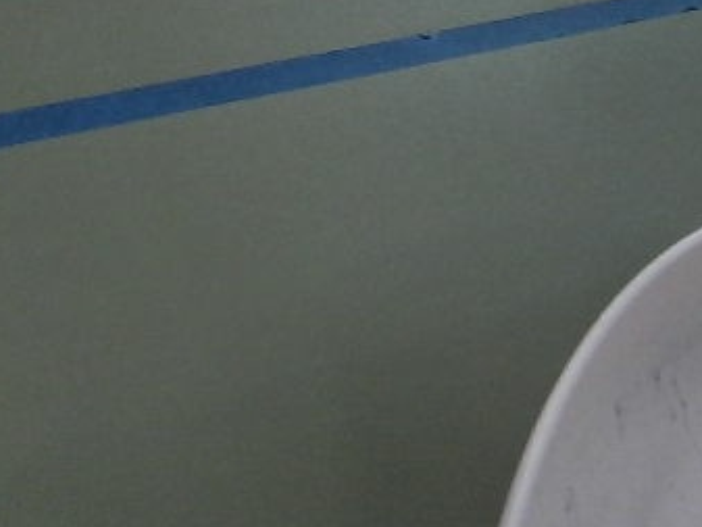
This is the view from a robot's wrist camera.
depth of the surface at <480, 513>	0.227 m
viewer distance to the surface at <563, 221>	0.261 m
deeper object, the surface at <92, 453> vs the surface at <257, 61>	The surface at <257, 61>
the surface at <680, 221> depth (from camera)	0.267 m
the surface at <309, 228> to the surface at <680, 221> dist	0.105 m
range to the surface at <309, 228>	0.251 m
